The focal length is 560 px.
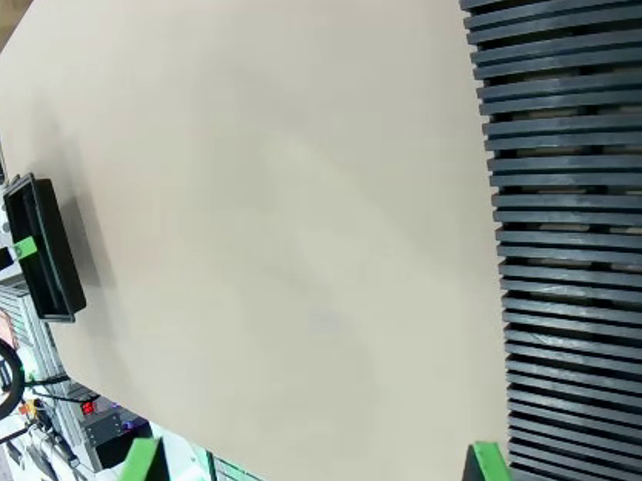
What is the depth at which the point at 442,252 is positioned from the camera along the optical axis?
29.2 cm

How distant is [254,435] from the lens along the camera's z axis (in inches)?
19.36

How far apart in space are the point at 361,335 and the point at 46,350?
174.9cm

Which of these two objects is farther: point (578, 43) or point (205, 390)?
point (205, 390)

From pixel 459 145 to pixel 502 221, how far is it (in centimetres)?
5.0

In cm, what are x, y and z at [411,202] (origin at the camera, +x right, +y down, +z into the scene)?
(5.0, -2.1, 29.8)

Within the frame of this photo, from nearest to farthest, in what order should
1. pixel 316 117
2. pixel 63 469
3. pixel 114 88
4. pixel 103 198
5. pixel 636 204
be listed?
pixel 636 204, pixel 316 117, pixel 114 88, pixel 103 198, pixel 63 469

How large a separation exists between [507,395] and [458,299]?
2.35 inches

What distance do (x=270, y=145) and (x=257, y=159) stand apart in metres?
0.017

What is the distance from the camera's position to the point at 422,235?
299 millimetres

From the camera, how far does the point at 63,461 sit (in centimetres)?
179.0

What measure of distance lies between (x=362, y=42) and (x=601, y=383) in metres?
0.212

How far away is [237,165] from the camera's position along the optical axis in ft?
1.312

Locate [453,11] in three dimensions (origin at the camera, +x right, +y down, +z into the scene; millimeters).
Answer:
(64, -112, 248)

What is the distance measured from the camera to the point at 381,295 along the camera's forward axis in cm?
33.2

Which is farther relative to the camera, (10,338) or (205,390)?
(10,338)

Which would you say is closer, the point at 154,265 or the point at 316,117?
the point at 316,117

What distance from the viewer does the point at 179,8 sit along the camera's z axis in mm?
401

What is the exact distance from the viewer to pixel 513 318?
0.243m

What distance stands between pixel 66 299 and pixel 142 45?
0.361 meters

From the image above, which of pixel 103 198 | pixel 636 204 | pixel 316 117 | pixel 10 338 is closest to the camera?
pixel 636 204

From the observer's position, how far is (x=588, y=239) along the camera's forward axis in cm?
20.8

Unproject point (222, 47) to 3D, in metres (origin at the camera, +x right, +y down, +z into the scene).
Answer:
(-0.070, -0.140, 0.377)
